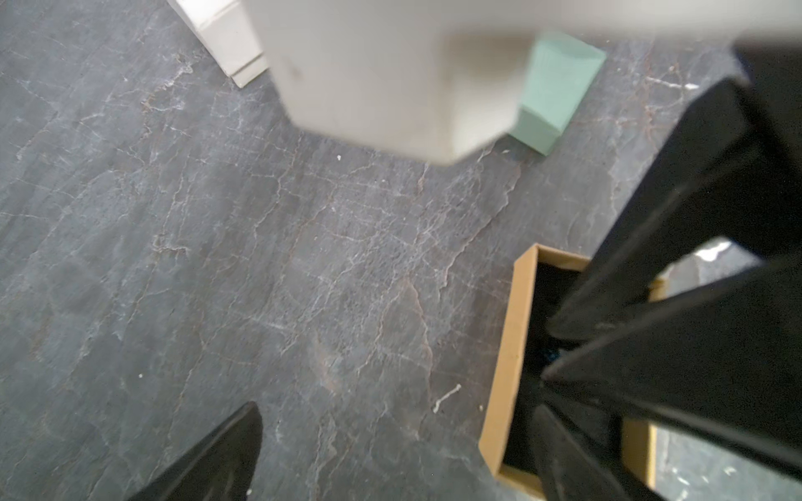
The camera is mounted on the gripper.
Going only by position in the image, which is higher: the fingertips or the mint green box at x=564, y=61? The mint green box at x=564, y=61 is higher in the image.
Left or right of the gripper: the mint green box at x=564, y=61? Right, that's it.
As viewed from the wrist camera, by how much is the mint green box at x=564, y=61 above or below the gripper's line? Nudge it 104 mm up.
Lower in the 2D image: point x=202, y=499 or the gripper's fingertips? Point x=202, y=499 is lower in the 2D image.
